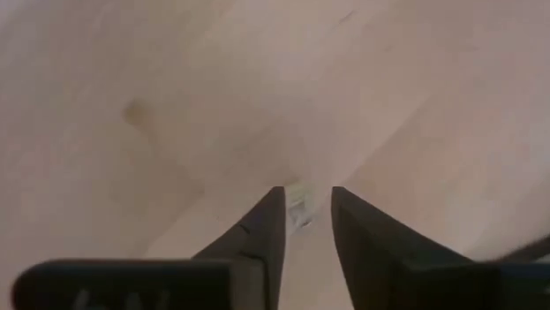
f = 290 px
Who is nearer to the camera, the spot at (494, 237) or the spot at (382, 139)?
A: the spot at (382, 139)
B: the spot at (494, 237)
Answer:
A
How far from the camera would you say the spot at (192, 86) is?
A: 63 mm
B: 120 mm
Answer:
B
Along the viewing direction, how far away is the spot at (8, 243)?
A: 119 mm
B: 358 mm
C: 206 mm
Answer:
A
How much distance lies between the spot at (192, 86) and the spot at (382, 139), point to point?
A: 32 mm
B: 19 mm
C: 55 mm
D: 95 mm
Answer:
D
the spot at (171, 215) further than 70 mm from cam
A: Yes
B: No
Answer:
A
